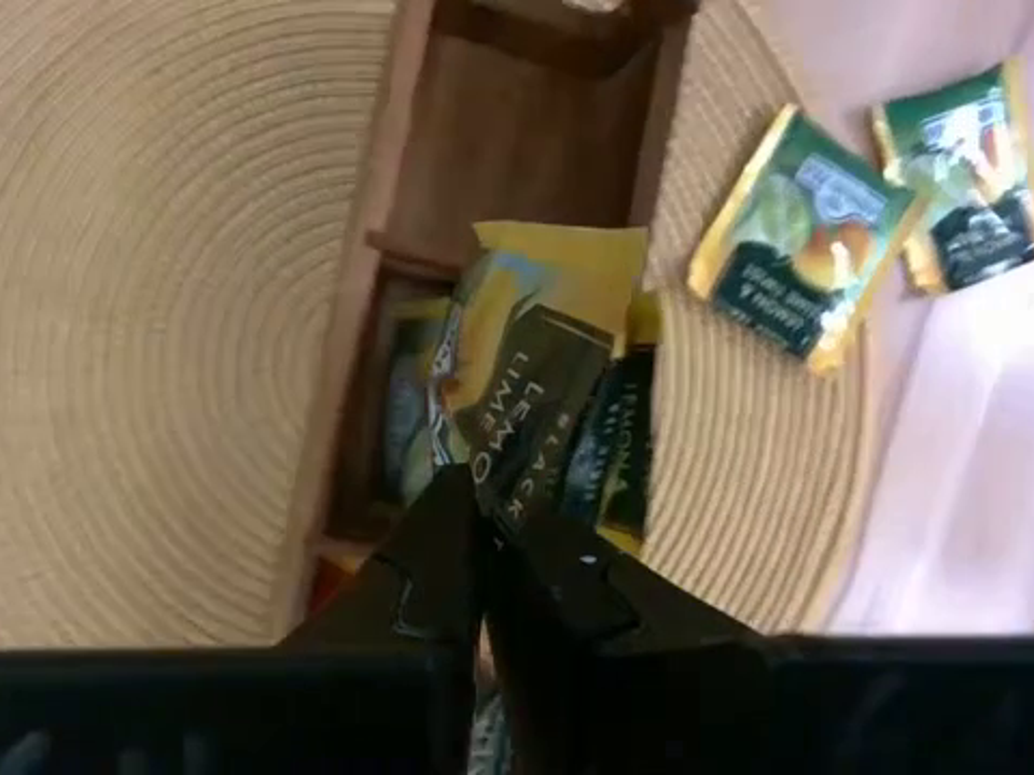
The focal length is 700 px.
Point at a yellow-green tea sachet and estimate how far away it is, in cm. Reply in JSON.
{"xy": [808, 229], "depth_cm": 24.5}
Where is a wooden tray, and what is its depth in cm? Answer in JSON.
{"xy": [526, 95], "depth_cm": 22.1}
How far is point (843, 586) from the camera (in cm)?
25.7
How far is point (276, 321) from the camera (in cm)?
21.9
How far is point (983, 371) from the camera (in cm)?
26.8
